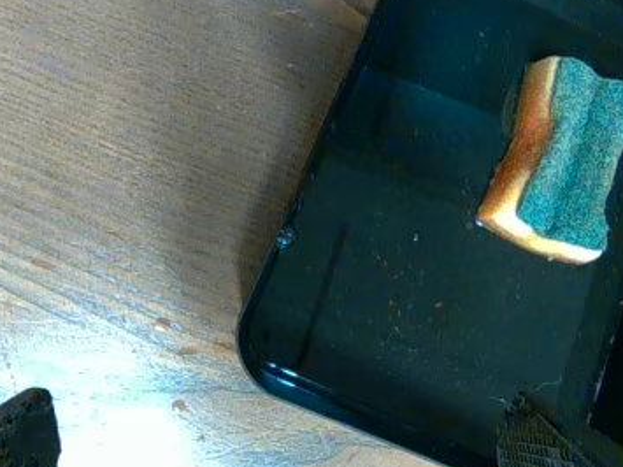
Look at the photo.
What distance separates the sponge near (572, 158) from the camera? Along the camera's viewing axis, the sponge near (572, 158) is 0.271 m out.
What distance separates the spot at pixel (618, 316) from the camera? Along the camera's viewing axis, the spot at pixel (618, 316) is 0.297 m out.
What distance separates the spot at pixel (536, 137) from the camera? Along the camera's viewing axis, the spot at pixel (536, 137) is 0.275 m out.
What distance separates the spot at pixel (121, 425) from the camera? Along the camera's viewing axis, the spot at pixel (121, 425) is 0.243 m out.
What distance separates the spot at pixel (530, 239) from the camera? Along the camera's viewing axis, the spot at pixel (530, 239) is 0.270 m out.
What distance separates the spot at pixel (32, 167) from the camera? Along the camera's viewing axis, the spot at pixel (32, 167) is 0.247 m out.
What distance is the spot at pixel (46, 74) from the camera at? The spot at pixel (46, 74) lies at roughly 0.253 m from the camera.
